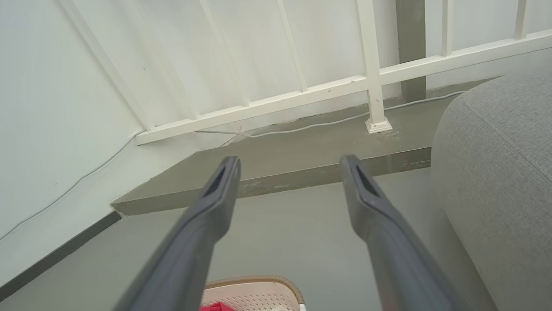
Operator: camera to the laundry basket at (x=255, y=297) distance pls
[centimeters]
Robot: roughly 47.9 centimeters
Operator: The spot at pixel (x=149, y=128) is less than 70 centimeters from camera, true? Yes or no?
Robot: no
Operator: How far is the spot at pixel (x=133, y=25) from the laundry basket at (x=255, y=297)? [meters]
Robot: roughly 0.853 meters
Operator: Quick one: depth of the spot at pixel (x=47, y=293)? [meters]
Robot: roughly 0.795 meters
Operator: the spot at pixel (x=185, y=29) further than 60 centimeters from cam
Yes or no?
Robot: yes
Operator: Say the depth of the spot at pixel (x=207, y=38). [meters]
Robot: roughly 0.901 meters
